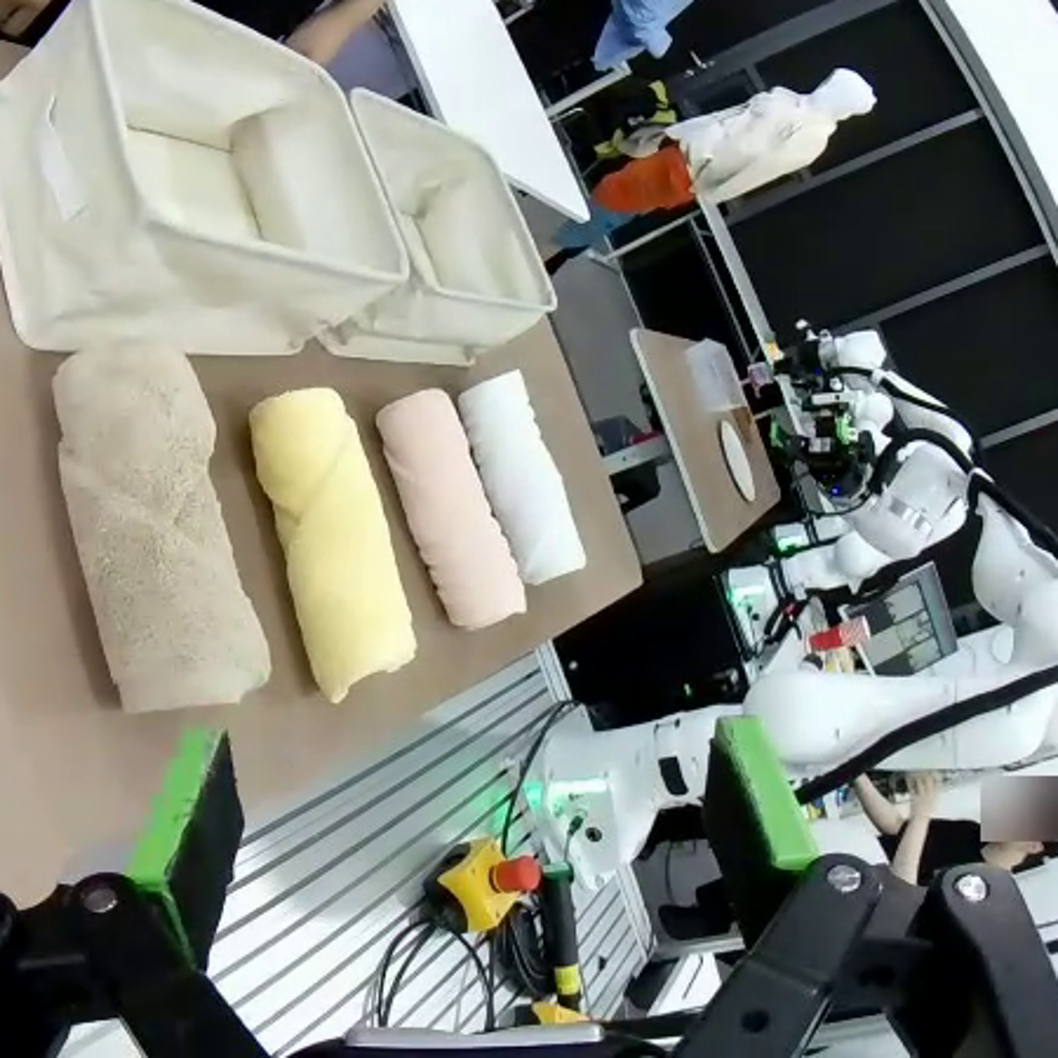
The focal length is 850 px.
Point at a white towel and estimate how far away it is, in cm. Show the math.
Position in the image: (523, 483)
Endpoints: (484, 381), (558, 575)
Span in pixels = sqrt((558 - 484)^2 + (575 - 381)^2) = 208 px
Actual span ≈ 21.5 cm
Depth = focal length * actual span / span in pixels = 850 * 21.5 / 208 = 87.9 cm
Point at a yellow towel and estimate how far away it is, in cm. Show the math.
Position in the image: (309, 457)
Endpoints: (293, 394), (370, 672)
Span in pixels = sqrt((370 - 293)^2 + (672 - 394)^2) = 288 px
Actual span ≈ 20.3 cm
Depth = focal length * actual span / span in pixels = 850 * 20.3 / 288 = 59.9 cm
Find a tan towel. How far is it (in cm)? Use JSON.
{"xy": [177, 624], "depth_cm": 42.2}
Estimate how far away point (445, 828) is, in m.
0.885
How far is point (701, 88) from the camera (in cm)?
430.2
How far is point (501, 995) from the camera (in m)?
0.846
